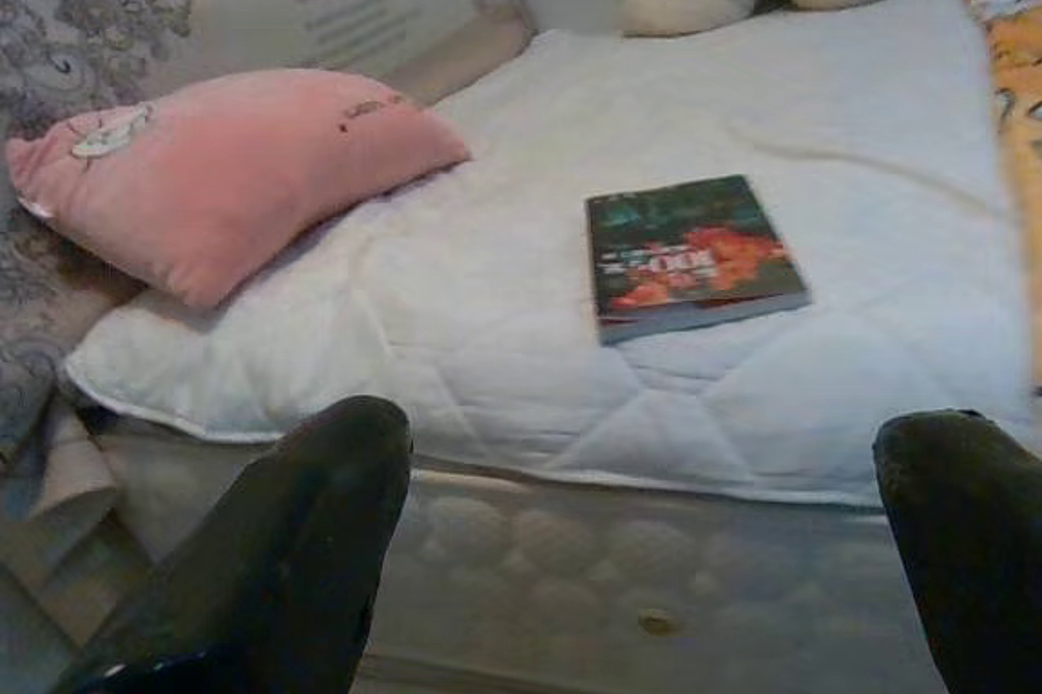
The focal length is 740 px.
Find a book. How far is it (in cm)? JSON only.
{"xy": [689, 256], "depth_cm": 54.4}
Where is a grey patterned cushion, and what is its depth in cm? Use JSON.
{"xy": [109, 17], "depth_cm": 75.4}
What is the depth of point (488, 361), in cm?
52.3
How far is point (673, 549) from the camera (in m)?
0.493
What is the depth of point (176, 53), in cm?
81.6
